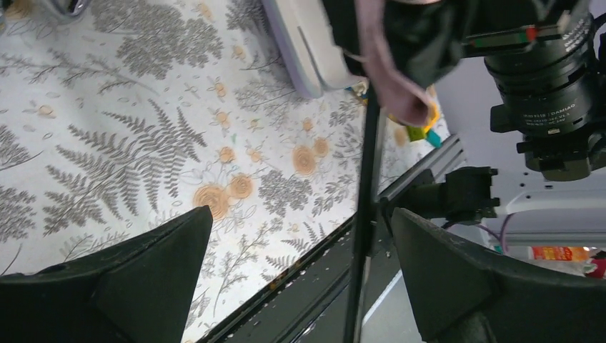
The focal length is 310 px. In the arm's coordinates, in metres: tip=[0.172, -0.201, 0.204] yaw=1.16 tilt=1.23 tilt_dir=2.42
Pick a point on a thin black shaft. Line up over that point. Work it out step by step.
Thin black shaft: pixel (364, 223)
Where the gripper would land: (167, 231)
Offset right in the image ≈ 0.017 m
Offset up in the image ≈ -0.006 m, ignoring height (the point only appears above the landing spot because of the viewpoint)
Image right, in the arm's axes = (cos(yaw), sin(yaw)) = (cos(1.16), sin(1.16)) = (0.399, 0.917)
Image up, in the arm's axes = (-sin(yaw), cos(yaw)) = (-0.917, 0.399)
Move = offset right · image right + offset up · image up = 0.017 · (0.399, 0.917) + (-0.006) · (-0.917, 0.399) = (0.012, 0.013) m
Goal = tip + move = (0.172, -0.201) + (0.012, 0.013) = (0.184, -0.188) m
Length of the move = √(0.012² + 0.013²) = 0.018 m
Lined up before the move (within 0.02 m)? 0.018 < 0.02, so yes
